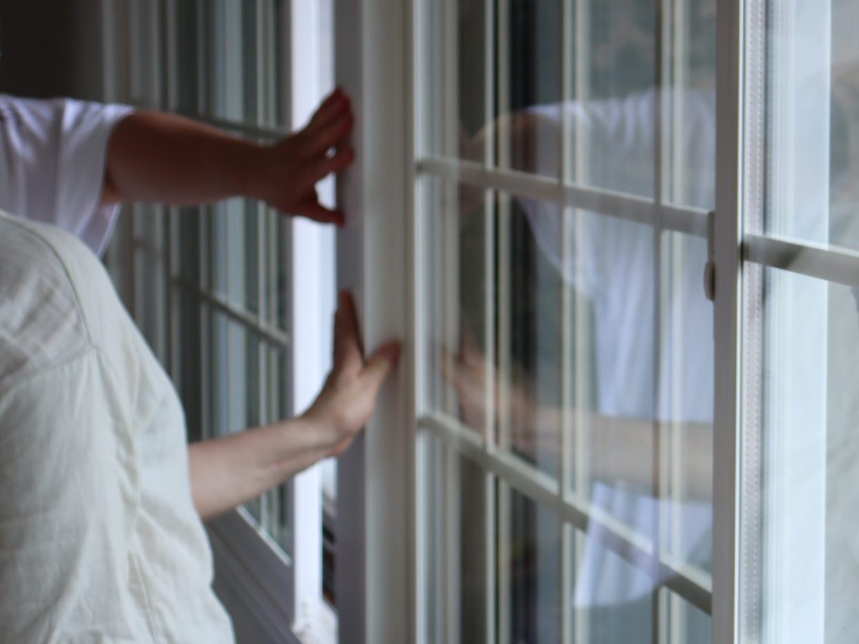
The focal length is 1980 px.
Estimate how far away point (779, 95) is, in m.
1.461
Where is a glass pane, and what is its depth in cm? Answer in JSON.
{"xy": [832, 29], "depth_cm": 142.6}
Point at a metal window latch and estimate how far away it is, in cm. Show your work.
Pixel: (711, 259)
Edges: (711, 212), (711, 301)
Size in pixels = 301 - 212 = 89 px
True size ≈ 6.9 cm
Distance = focal length · true size / size in pixels = 1980 · 6.9 / 89 = 153.5 cm
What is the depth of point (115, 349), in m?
1.497
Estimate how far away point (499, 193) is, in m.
1.862
